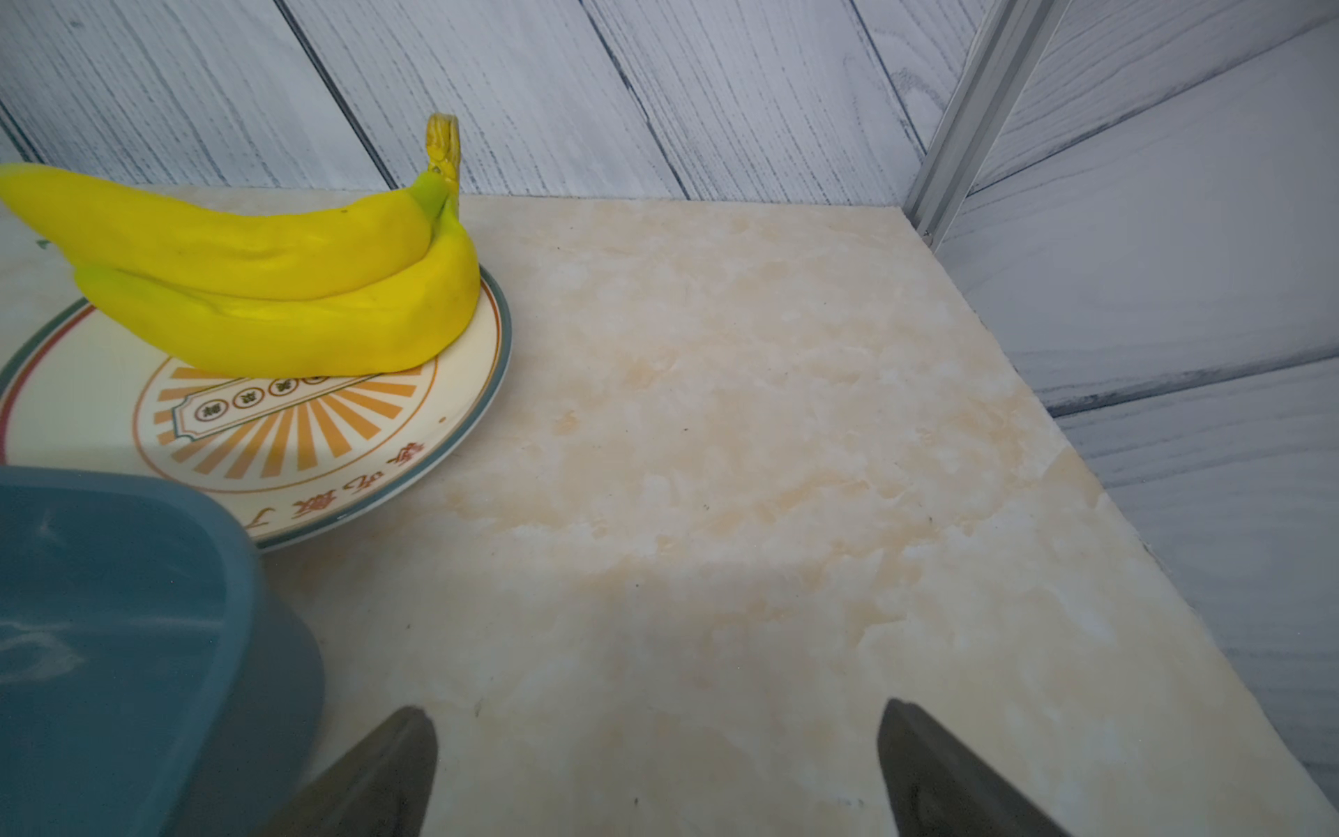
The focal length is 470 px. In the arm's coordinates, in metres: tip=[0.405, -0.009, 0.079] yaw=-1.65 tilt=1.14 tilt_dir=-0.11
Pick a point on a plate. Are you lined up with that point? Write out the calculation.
Plate: pixel (300, 451)
Spot straight below the gripper: (647, 759)
Gap right in the image ~ -0.147 m
Gap up in the image ~ 0.098 m
Image right, in the arm's axes = (cos(yaw), sin(yaw)) = (cos(-1.65), sin(-1.65)) = (-0.079, -0.997)
Image up, in the arm's axes = (-sin(yaw), cos(yaw)) = (0.997, -0.079)
Move = gap right * image right + gap up * image up = -0.147 * (-0.079, -0.997) + 0.098 * (0.997, -0.079) = (0.109, 0.139) m
New position = tip + move = (0.405, -0.009) + (0.109, 0.139) = (0.514, 0.130) m
Length of the move = sqrt(0.109**2 + 0.139**2) = 0.177 m
Lined up (within 0.02 m)? 0.177 >= 0.02, so no
